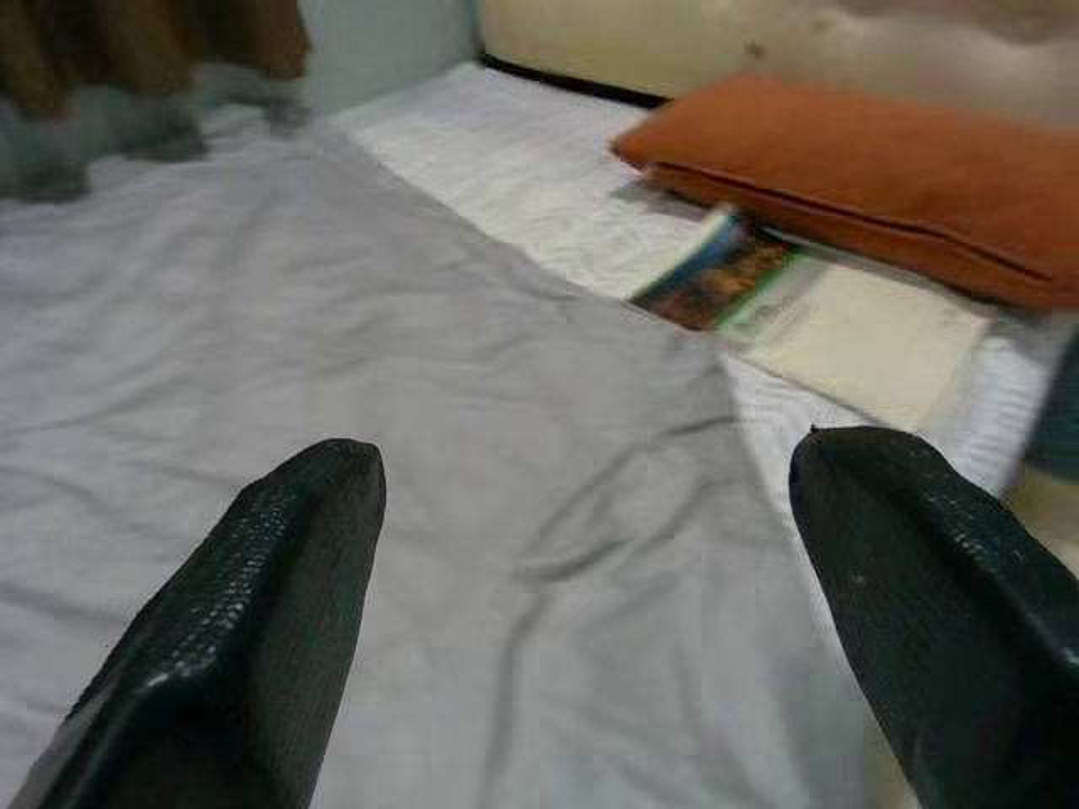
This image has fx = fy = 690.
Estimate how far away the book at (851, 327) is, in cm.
61.1
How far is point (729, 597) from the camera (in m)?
0.348
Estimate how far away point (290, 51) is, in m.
0.845
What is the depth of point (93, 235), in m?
0.749
